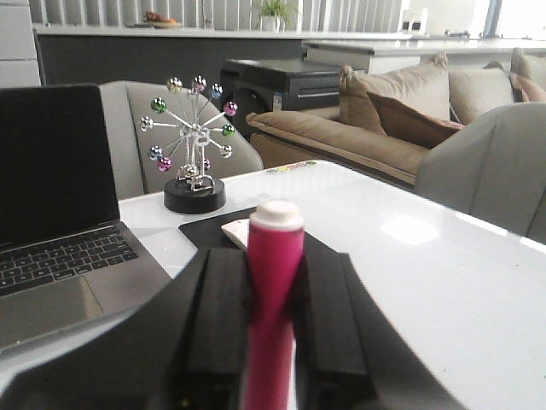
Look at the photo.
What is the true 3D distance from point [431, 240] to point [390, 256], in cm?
They're about 9.4cm apart.
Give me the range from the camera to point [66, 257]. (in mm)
Approximately 534mm.
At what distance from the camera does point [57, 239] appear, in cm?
Its depth is about 57.5cm.
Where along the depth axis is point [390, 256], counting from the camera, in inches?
About 23.5in from the camera.
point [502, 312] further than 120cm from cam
no
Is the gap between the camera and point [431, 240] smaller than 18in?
no
